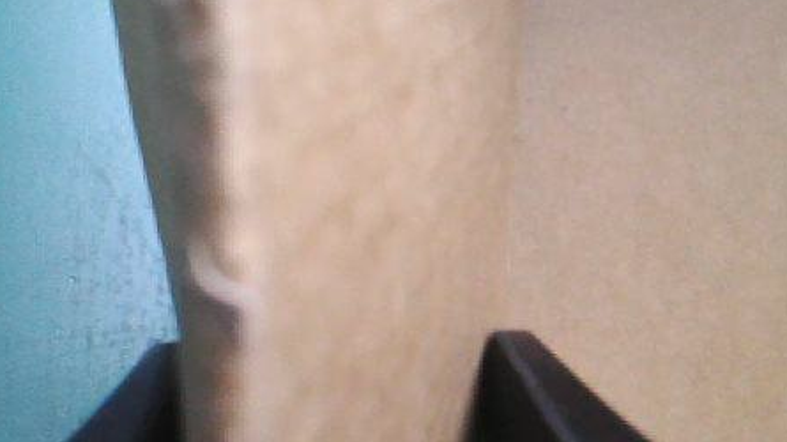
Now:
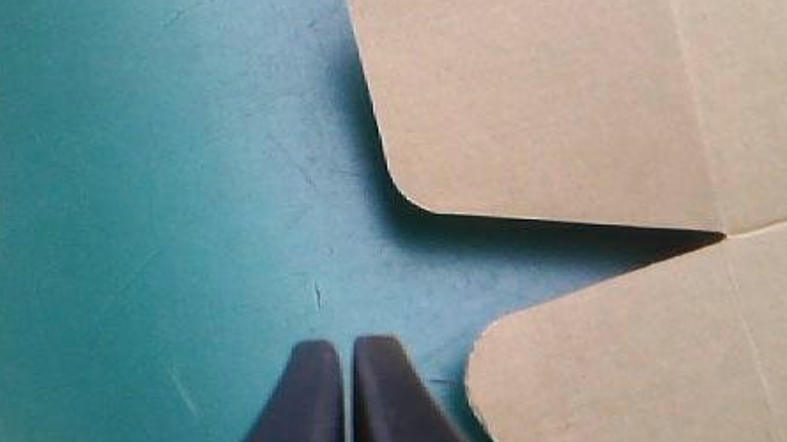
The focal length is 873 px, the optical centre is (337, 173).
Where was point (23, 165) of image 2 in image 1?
out of view
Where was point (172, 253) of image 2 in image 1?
out of view
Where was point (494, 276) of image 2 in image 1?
out of view
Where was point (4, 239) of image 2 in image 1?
out of view
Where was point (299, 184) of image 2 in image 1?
out of view
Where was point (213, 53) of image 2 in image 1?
out of view
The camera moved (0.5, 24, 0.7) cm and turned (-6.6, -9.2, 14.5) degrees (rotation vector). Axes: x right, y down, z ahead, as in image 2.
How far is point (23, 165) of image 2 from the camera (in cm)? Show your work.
Same point in image 1: out of view, so can't triangulate
Depth by eye ≈ 31.5 cm
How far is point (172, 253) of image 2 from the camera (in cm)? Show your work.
Same point in image 1: out of view, so can't triangulate
Depth by eye ≈ 30.4 cm
